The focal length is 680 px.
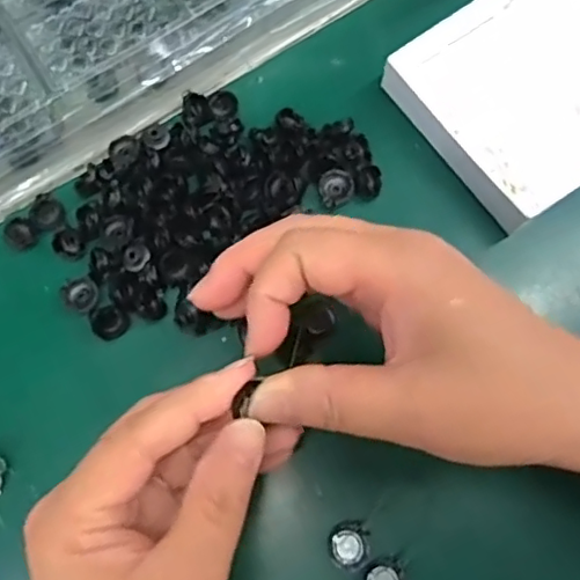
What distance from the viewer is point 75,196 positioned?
320 millimetres

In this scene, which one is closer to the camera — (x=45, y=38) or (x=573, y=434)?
(x=573, y=434)

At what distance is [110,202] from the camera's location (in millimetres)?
313

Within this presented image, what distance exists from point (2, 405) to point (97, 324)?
0.055 meters

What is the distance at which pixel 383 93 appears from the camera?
0.335 meters

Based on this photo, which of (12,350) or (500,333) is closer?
(500,333)

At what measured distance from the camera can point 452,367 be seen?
206mm

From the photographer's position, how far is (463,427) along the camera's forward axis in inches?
8.13

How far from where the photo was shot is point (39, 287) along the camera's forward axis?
1.025 ft

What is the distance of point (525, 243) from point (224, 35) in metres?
0.171

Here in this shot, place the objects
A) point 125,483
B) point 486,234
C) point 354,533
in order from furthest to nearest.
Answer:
point 486,234 > point 354,533 > point 125,483

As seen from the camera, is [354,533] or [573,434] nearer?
[573,434]

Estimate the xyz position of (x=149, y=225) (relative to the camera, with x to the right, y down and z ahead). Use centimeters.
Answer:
(-6.6, -3.1, 30.9)

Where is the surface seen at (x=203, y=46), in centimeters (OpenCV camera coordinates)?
(-4.1, -11.3, 30.2)

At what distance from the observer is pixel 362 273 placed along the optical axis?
0.699 ft

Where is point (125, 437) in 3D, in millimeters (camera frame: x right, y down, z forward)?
(-51, 44, 210)

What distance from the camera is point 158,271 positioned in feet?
0.987

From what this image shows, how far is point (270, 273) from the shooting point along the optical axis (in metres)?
0.223

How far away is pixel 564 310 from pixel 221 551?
191mm

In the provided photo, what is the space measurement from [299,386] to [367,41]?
209 millimetres

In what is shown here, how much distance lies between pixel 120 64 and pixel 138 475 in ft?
0.623

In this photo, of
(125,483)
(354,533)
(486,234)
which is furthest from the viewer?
(486,234)

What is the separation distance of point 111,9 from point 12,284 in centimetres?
14.0
